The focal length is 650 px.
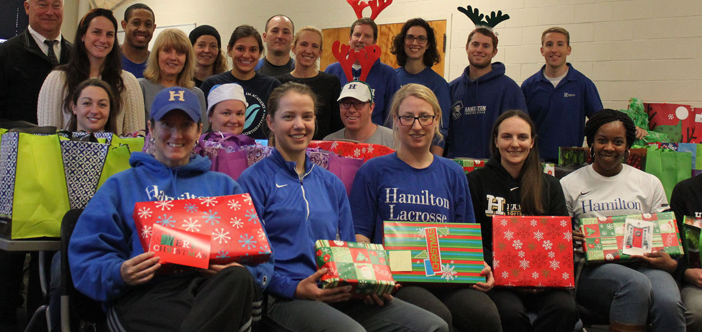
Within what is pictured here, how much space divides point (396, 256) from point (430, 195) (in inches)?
15.6

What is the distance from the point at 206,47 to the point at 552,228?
8.69 ft

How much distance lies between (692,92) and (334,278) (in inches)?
152

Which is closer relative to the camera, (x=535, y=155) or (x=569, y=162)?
(x=535, y=155)

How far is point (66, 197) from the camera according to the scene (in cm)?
226

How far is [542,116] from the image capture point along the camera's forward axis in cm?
486

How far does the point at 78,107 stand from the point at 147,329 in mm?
1414

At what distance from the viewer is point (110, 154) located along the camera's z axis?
2.40 meters

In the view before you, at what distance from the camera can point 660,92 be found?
5.00 m

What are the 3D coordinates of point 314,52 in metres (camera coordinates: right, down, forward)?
(-0.24, -0.73, 4.21)

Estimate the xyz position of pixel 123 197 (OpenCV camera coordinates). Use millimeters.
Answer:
(-745, 105, 2121)

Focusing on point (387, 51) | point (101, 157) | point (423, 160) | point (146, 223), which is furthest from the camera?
point (387, 51)

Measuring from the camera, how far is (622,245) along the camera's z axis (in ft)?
9.79

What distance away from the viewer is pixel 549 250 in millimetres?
2766

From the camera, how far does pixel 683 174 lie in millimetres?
4038

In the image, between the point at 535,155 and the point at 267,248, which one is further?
the point at 535,155

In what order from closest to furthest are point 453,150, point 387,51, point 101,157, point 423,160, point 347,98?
point 101,157 < point 423,160 < point 347,98 < point 453,150 < point 387,51

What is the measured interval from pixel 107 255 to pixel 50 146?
52cm

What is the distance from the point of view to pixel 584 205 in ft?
10.7

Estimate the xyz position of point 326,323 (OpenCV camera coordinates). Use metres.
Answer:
(-0.08, 0.51, 2.12)

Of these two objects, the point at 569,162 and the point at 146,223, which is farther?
the point at 569,162

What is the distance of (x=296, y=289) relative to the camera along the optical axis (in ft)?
7.33

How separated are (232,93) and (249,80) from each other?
746 millimetres
